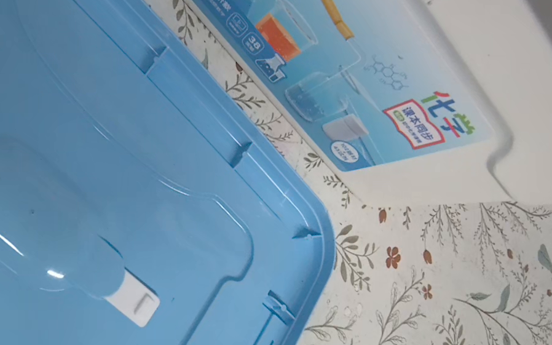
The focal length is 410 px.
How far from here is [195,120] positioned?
0.256 m

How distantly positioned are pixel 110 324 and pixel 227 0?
179 mm

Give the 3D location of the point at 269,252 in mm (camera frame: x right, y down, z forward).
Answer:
(-6, 49, 271)

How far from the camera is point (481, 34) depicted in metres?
0.190

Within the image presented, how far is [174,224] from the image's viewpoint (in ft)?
0.768

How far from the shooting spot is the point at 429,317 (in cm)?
35.8

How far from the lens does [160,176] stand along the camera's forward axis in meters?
0.235

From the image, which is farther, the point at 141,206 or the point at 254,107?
the point at 254,107

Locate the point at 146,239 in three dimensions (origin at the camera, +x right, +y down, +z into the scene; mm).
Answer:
(-74, 35, 222)

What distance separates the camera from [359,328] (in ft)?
1.027

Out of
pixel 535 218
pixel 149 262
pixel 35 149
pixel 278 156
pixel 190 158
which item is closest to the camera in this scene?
pixel 35 149

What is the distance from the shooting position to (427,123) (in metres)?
0.236

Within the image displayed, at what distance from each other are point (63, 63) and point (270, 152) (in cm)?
13.1

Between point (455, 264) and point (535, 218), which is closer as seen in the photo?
point (455, 264)

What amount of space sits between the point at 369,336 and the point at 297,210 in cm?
11.0

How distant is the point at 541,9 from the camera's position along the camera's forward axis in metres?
0.173

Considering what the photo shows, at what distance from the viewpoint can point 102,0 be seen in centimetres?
23.4

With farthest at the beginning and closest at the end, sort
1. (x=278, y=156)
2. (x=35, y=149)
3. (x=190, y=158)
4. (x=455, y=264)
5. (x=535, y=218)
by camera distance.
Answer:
(x=535, y=218)
(x=455, y=264)
(x=278, y=156)
(x=190, y=158)
(x=35, y=149)

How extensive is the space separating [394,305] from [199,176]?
0.617 ft

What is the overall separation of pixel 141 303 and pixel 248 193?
9.6cm

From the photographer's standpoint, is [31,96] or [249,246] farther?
[249,246]

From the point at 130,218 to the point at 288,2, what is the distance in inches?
5.17

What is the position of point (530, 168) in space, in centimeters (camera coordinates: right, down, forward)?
(11.3, 0.1, 22.6)
